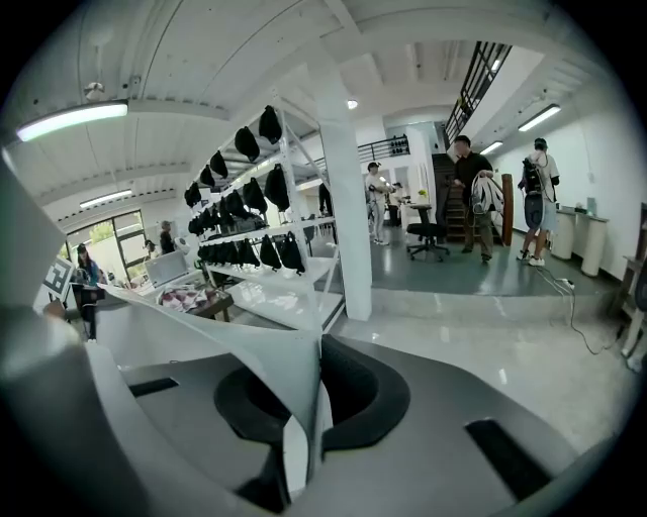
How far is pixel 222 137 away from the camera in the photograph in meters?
1.758

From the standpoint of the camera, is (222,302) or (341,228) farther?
(341,228)

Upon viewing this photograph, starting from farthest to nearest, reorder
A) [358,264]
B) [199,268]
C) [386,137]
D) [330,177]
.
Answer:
[386,137] → [199,268] → [358,264] → [330,177]

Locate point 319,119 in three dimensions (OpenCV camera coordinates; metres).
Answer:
(-0.013, -1.160, 1.003)

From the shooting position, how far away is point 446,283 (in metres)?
1.237

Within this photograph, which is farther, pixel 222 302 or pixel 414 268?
pixel 414 268

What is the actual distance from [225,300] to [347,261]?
0.992 m

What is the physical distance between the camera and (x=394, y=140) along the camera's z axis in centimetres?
500.2

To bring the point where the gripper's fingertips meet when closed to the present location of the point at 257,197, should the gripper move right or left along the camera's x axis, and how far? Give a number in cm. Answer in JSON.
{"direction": "left", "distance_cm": 41.3}

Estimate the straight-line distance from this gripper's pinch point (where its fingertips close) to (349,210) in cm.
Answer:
118.3

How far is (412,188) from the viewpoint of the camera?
386.6 cm

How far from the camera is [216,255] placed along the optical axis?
1.508 metres

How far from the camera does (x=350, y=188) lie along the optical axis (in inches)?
44.19

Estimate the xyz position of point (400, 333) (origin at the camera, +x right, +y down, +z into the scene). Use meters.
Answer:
(0.687, 0.640, 1.170)

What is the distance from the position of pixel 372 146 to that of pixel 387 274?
604.4 cm

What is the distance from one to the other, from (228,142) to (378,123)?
6741 millimetres

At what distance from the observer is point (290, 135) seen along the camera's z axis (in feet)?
2.642

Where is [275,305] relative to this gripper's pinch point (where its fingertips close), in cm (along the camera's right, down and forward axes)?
(-54.7, 49.4, 165.8)

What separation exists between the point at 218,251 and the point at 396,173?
6.166 m

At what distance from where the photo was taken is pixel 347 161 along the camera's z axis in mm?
1059

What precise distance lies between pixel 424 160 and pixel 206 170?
3.292 meters

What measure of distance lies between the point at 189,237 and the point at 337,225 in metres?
4.725

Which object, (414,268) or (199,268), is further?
(199,268)

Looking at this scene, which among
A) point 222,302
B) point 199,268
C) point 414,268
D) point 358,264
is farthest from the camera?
point 199,268

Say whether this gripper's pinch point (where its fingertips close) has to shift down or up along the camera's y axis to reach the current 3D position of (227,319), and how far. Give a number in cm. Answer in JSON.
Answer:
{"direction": "down", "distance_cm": 39.1}

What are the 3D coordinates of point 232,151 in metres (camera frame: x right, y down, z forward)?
(-0.836, -1.012, 1.137)

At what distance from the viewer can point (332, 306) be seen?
57.31 inches
